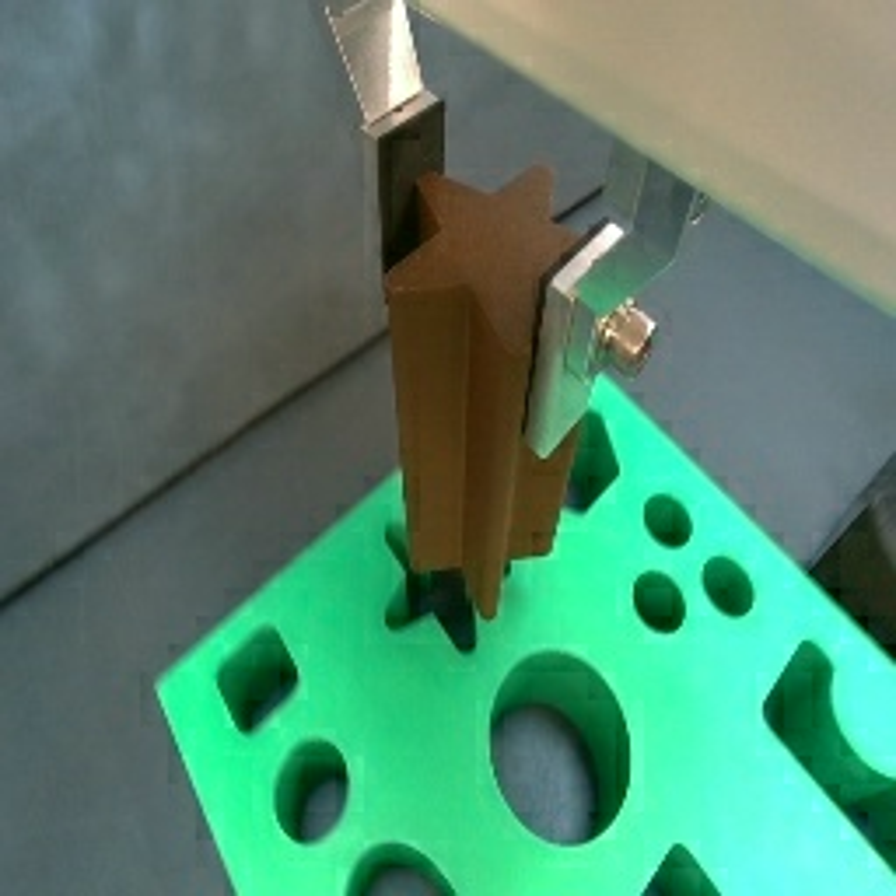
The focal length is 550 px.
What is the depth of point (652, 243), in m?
0.10
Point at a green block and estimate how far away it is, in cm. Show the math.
Location: (736, 726)
Edge pixels: (208, 638), (866, 638)
Apparent size = 866 - 208 = 658 px
Physical size ≈ 26.3 cm
Distance = focal length * physical size / apparent size = 550 * 26.3 / 658 = 22.0 cm
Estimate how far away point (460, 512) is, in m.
0.17
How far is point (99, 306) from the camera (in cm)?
28.0
